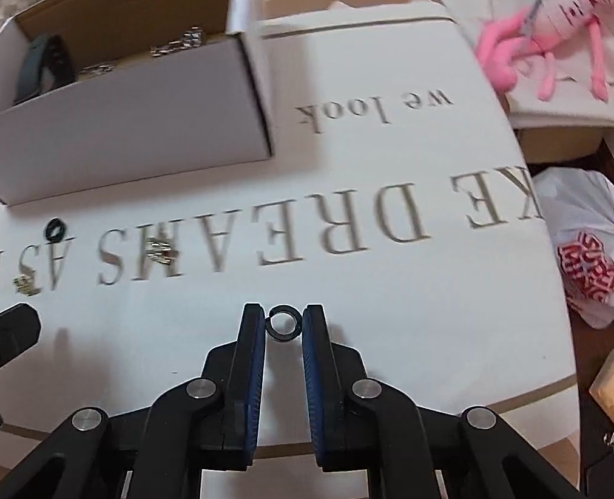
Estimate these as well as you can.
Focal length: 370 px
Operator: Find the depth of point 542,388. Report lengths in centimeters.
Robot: Its depth is about 12.1 centimeters.
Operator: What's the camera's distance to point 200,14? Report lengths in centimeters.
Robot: 20.1 centimeters from the camera.
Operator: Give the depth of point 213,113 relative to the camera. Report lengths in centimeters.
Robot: Depth: 14.0 centimeters.
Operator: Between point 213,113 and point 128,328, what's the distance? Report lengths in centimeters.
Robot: Just about 9.8 centimeters.
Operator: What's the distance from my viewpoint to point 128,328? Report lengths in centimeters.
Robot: I'd estimate 14.6 centimeters.
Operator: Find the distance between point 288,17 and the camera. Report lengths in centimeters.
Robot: That's 21.9 centimeters.
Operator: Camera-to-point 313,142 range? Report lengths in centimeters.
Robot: Roughly 17.5 centimeters from the viewpoint.
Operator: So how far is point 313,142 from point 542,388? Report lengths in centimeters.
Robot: Looks like 15.1 centimeters.
